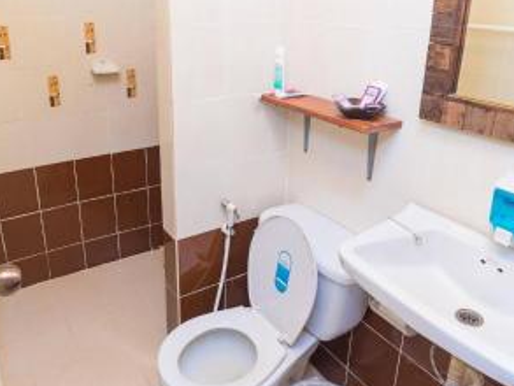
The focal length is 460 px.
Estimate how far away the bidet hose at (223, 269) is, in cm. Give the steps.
Edge pixels: (228, 225), (218, 311)
Physical size ≈ 34.5 cm
Size in pixels = √((228 - 218)² + (311 - 225)²) = 87 px
Depth = focal length · physical size / size in pixels = 460 · 34.5 / 87 = 182.4 cm
